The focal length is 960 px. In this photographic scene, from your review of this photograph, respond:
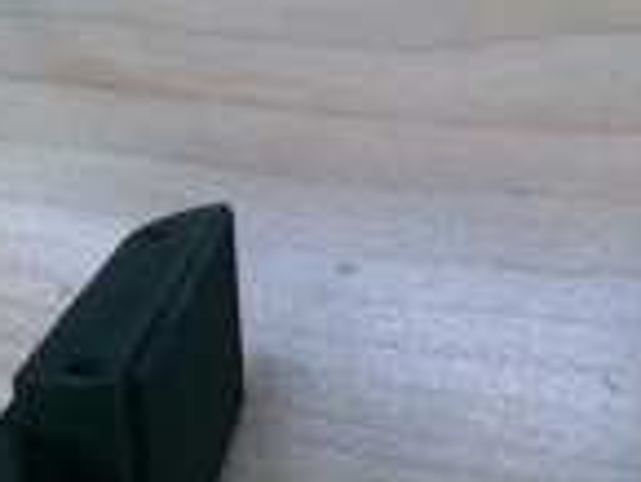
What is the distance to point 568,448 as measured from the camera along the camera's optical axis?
0.336 feet

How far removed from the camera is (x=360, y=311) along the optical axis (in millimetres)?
113

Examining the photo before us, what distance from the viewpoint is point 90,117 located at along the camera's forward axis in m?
0.129

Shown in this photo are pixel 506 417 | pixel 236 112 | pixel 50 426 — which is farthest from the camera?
pixel 236 112

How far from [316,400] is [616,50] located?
0.209 feet

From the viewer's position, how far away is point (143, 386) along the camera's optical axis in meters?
0.068

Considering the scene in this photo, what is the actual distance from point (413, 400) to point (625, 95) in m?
0.051

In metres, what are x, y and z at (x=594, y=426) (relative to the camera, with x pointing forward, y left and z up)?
(0.103, -0.030, -0.020)

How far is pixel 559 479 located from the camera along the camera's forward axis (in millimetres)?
101

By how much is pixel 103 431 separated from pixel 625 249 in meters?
0.071

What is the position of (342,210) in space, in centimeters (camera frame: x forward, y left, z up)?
(11.9, -0.3, 0.4)

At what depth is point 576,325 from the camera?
0.109 meters

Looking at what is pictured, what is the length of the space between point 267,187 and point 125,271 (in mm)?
42

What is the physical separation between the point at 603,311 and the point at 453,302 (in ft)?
0.058

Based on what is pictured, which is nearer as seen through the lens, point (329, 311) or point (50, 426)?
point (50, 426)

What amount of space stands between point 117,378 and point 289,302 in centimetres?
4.9

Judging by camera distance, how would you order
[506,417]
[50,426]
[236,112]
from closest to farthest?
[50,426]
[506,417]
[236,112]

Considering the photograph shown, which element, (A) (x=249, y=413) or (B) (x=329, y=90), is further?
(B) (x=329, y=90)

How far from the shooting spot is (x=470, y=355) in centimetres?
10.9

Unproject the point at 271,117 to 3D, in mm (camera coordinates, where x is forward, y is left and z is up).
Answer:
(127, 6, 16)

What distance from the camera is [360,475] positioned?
103mm

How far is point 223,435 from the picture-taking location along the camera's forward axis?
0.095 metres
